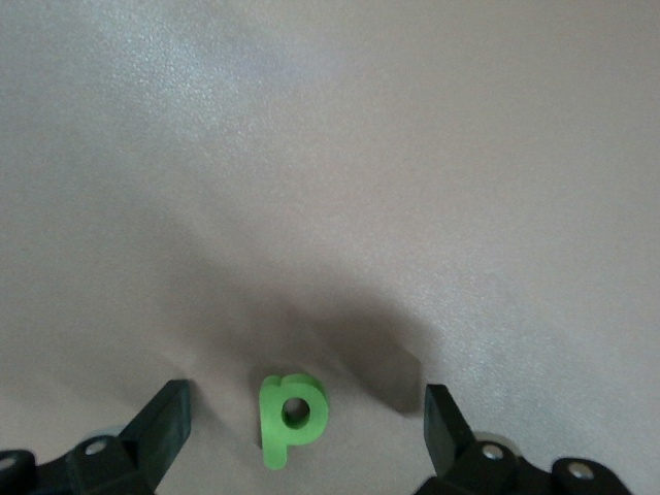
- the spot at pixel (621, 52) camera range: 5.8in
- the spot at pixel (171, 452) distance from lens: 5.3in
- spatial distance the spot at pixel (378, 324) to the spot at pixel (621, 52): 5.4in
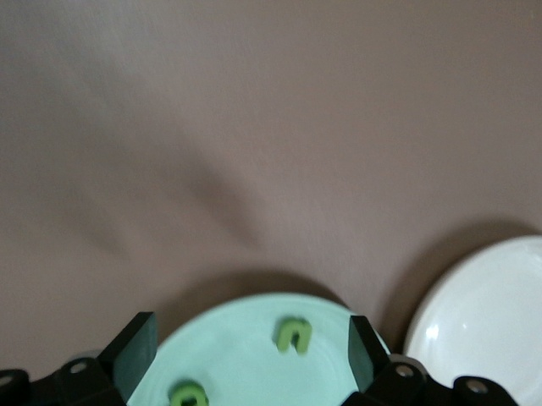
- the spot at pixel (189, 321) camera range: 9.3in
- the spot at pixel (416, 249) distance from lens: 10.4in
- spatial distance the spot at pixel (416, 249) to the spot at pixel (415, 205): 1.4in
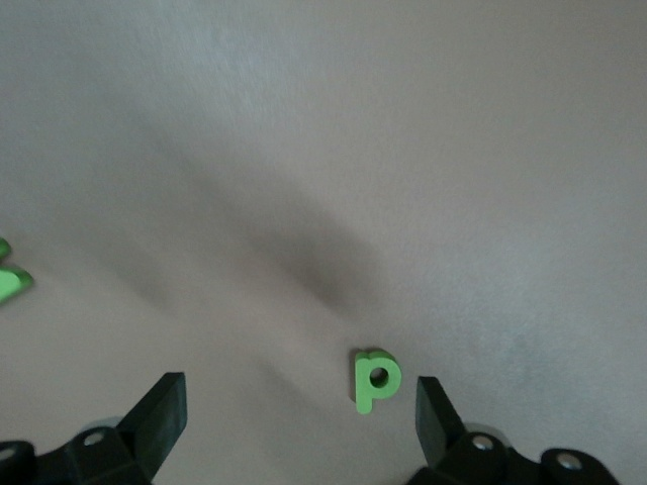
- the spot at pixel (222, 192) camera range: 8.1in
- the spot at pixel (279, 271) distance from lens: 8.4in
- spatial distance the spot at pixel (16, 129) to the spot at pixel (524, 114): 10.3in
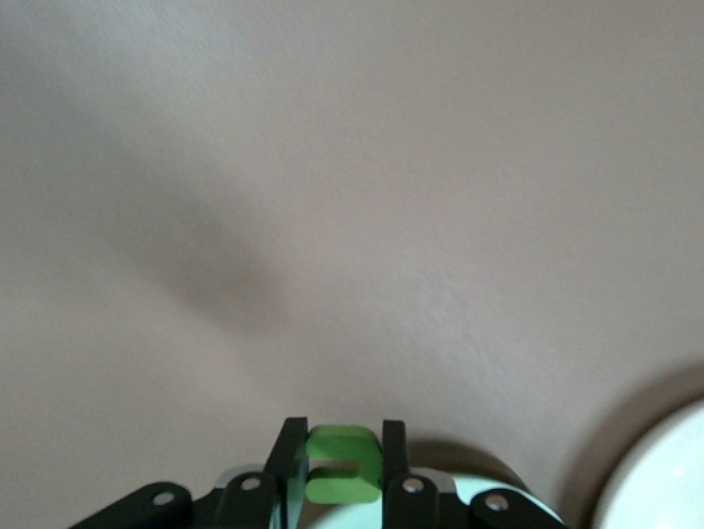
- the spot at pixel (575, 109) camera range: 9.9in
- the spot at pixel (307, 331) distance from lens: 9.8in
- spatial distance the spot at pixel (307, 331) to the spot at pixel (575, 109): 7.2in
